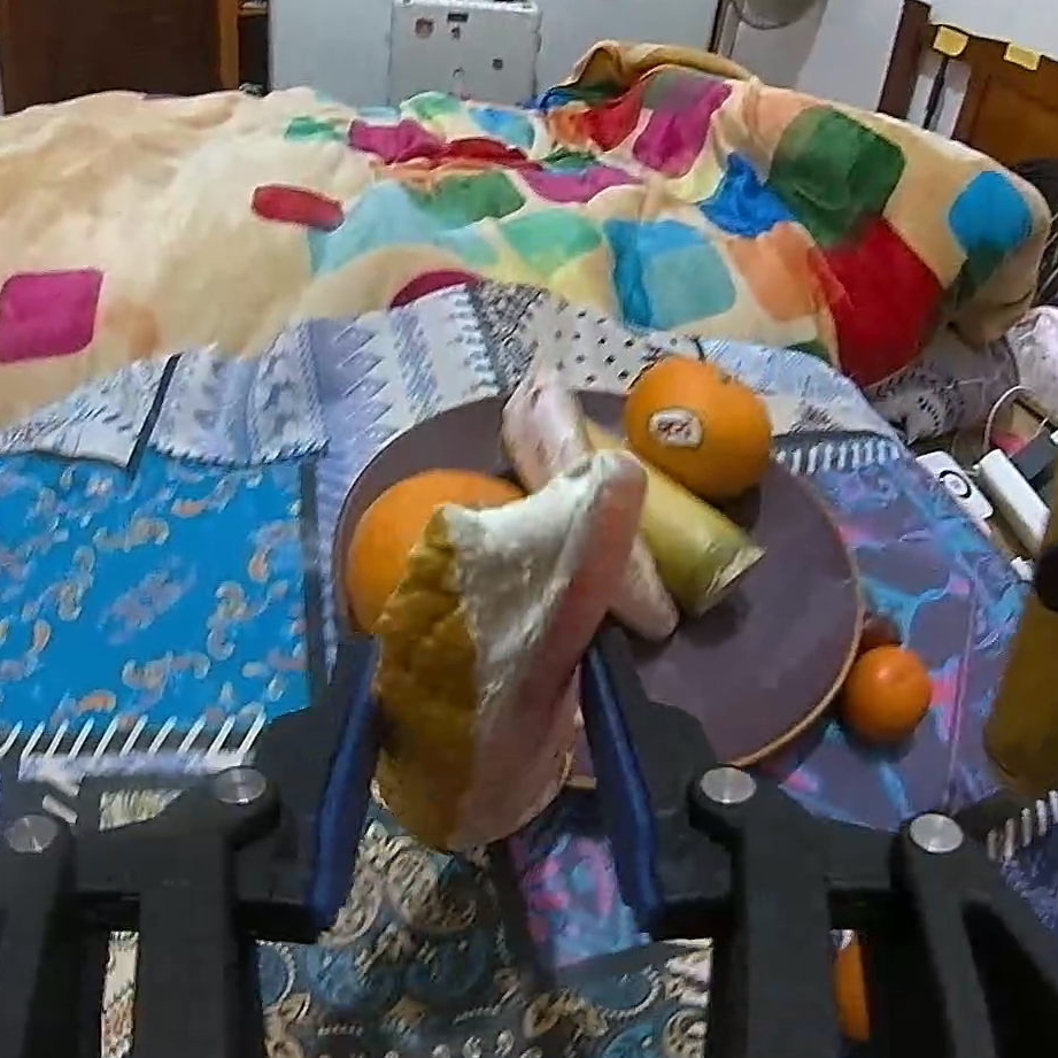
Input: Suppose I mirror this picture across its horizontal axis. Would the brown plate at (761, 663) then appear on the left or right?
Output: Right
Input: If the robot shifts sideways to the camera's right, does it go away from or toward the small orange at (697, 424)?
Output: Toward
